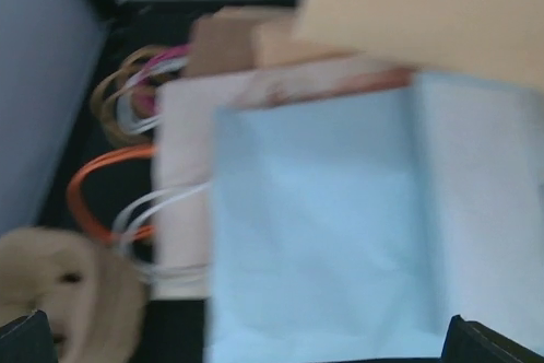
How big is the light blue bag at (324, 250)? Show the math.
Physical span ≈ 20.2 cm
Edges: (316, 103), (331, 361)
Span in the image = √((331 - 316)² + (361 - 103)²) = 258 px
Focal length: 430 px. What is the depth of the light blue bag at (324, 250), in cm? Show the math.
Depth = focal length × physical span / span in the image = 430 × 20.2 / 258 = 33.7 cm
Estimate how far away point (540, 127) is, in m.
0.350
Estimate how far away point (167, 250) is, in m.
0.380
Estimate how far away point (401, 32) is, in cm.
29.7
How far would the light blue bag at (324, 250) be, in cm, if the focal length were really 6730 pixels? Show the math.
Depth = focal length × physical span / span in the image = 6730 × 20.2 / 258 = 526.9 cm
